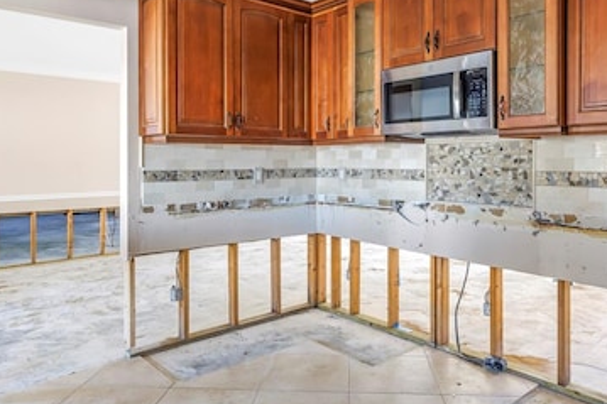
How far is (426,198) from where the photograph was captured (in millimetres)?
3280

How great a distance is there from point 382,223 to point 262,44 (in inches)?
59.1

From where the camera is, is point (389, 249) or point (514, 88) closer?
point (514, 88)

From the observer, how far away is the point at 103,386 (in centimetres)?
291

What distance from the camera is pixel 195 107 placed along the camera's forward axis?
3.16m

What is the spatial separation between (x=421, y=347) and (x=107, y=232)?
5.72 meters

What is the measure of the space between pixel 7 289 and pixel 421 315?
427cm

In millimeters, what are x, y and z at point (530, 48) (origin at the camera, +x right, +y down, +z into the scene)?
(1115, -754, 2399)

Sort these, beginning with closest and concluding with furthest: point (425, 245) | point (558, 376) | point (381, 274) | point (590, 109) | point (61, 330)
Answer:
point (590, 109) < point (558, 376) < point (425, 245) < point (61, 330) < point (381, 274)

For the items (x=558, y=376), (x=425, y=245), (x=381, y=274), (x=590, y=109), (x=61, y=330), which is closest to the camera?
(x=590, y=109)

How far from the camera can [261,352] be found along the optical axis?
3381mm

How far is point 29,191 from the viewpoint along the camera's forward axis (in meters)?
7.16

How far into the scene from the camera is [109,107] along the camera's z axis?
312 inches

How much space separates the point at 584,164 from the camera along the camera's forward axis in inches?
97.8

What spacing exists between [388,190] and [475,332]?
1.32m

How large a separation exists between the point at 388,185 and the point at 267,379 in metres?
1.54

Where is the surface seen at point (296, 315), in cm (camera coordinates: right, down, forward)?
(-5, 93, 412)

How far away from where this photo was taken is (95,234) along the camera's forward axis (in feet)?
27.8

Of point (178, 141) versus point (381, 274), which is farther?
point (381, 274)

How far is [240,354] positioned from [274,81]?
187 centimetres

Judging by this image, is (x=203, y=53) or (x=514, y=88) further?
(x=203, y=53)

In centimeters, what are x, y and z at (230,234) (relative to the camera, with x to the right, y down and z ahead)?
(-52, 23, 367)

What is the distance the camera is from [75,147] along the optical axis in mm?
7575
